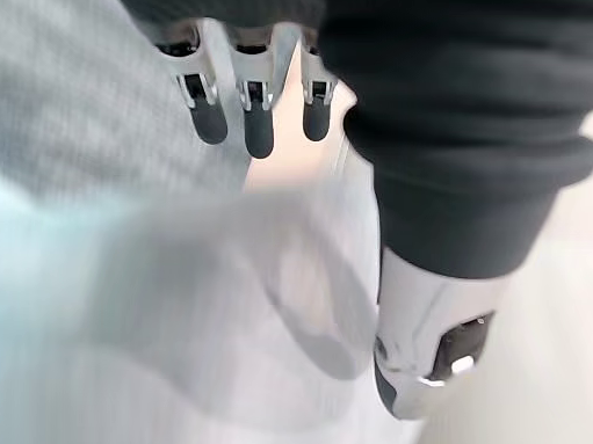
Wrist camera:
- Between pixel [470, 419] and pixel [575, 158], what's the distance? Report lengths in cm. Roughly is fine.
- 11 centimeters
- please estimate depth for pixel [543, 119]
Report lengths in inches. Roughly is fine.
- 2 inches
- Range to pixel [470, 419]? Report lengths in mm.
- 126 millimeters
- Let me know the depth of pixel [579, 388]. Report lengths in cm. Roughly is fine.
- 12 centimeters
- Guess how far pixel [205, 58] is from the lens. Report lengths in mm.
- 139 millimeters
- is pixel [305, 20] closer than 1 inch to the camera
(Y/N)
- N
